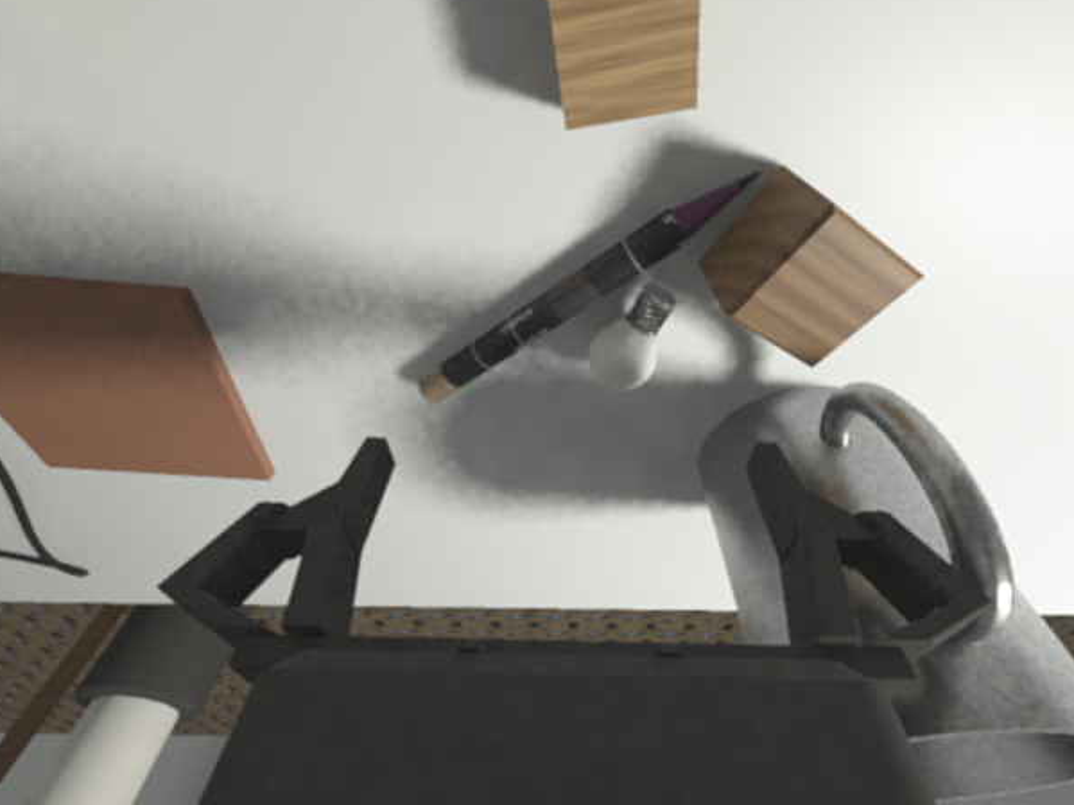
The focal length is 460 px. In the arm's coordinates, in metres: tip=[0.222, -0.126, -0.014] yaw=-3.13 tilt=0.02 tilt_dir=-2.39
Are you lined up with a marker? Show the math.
Marker: pixel (580, 291)
Spot straight below the gripper: (568, 351)
Error right in the image ≈ 0.003 m
Error up in the image ≈ 0.031 m
Image right, in the arm's axes = (cos(yaw), sin(yaw)) = (cos(-3.13), sin(-3.13)) = (-1.000, -0.012)
Image up, in the arm's axes = (-sin(yaw), cos(yaw)) = (0.012, -1.000)
Move = error right × image right + error up × image up = 0.003 × (-1.000, -0.012) + 0.031 × (0.012, -1.000) = (-0.003, -0.031) m
New position = tip + move = (0.222, -0.126) + (-0.003, -0.031) = (0.219, -0.157) m
Length of the move = √((-0.003)² + (-0.031)²) = 0.031 m
Lined up (within 0.02 m)? 0.031 ≥ 0.02, so no
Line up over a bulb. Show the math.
Bulb: pixel (632, 341)
Spot straight below the gripper: (568, 351)
Error right in the image ≈ 0.019 m
Error up in the image ≈ 0.018 m
Image right, in the arm's axes = (cos(yaw), sin(yaw)) = (cos(-3.13), sin(-3.13)) = (-1.000, -0.012)
Image up, in the arm's axes = (-sin(yaw), cos(yaw)) = (0.012, -1.000)
Move = error right × image right + error up × image up = 0.019 × (-1.000, -0.012) + 0.018 × (0.012, -1.000) = (-0.019, -0.018) m
New position = tip + move = (0.222, -0.126) + (-0.019, -0.018) = (0.203, -0.144) m
Length of the move = √((-0.019)² + (-0.018)²) = 0.026 m
Lined up already (within 0.02 m)? 0.026 ≥ 0.02, so no
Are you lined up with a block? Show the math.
Block: pixel (802, 269)
Spot straight below the gripper: (568, 351)
Error right in the image ≈ 0.056 m
Error up in the image ≈ 0.049 m
Image right, in the arm's axes = (cos(yaw), sin(yaw)) = (cos(-3.13), sin(-3.13)) = (-1.000, -0.012)
Image up, in the arm's axes = (-sin(yaw), cos(yaw)) = (0.012, -1.000)
Move = error right × image right + error up × image up = 0.056 × (-1.000, -0.012) + 0.049 × (0.012, -1.000) = (-0.055, -0.050) m
New position = tip + move = (0.222, -0.126) + (-0.055, -0.050) = (0.167, -0.176) m
Length of the move = √((-0.055)² + (-0.050)²) = 0.074 m
Lined up (within 0.02 m)? 0.074 ≥ 0.02, so no
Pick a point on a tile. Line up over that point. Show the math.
Tile: pixel (115, 379)
Spot straight below the gripper: (568, 351)
Error right in the image ≈ -0.171 m
Error up in the image ≈ -0.009 m
Image right, in the arm's axes = (cos(yaw), sin(yaw)) = (cos(-3.13), sin(-3.13)) = (-1.000, -0.012)
Image up, in the arm's axes = (-sin(yaw), cos(yaw)) = (0.012, -1.000)
Move = error right × image right + error up × image up = -0.171 × (-1.000, -0.012) + (-0.009) × (0.012, -1.000) = (0.171, 0.011) m
New position = tip + move = (0.222, -0.126) + (0.171, 0.011) = (0.393, -0.115) m
Length of the move = √(0.171² + 0.011²) = 0.171 m
Lined up already (within 0.02 m)? 0.171 ≥ 0.02, so no
